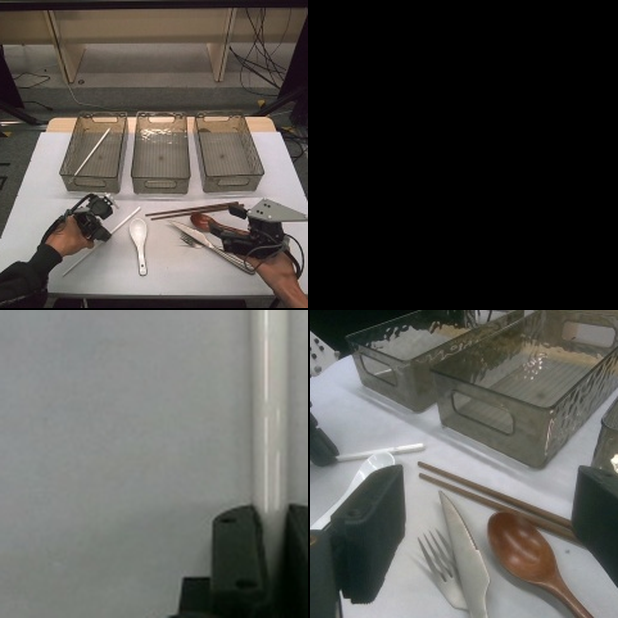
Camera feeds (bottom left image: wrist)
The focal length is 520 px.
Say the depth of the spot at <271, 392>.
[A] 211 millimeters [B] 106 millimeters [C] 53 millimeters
B

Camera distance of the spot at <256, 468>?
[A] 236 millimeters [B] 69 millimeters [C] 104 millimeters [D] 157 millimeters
C

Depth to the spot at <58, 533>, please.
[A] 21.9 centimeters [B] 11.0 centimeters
B

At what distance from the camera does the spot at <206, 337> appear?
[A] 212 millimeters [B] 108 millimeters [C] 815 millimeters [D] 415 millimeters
B

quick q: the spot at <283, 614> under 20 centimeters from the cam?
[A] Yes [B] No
A

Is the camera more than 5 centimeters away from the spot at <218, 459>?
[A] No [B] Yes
B

